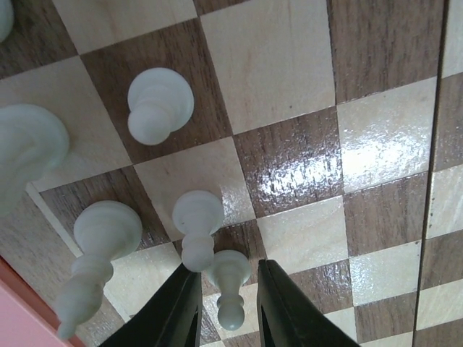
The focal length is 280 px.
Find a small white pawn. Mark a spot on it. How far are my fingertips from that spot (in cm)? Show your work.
Where the fingertips would meet: pixel (230, 276), depth ≈ 9.5 cm
Small white pawn: pixel (228, 272), depth ≈ 9.4 cm
Forward = object depth - fingertip depth = 9.4 - 9.5 = -0.1 cm
Right of the fingertips ≈ -0.1 cm
Down from the fingertips ≈ -0.2 cm
Distance = √(forward² + right² + down²) = √((-0.1)² + (-0.1)² + (-0.2)²) = 0.2 cm
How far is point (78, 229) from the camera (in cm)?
8.3
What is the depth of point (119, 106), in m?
0.073
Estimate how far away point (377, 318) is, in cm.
12.7
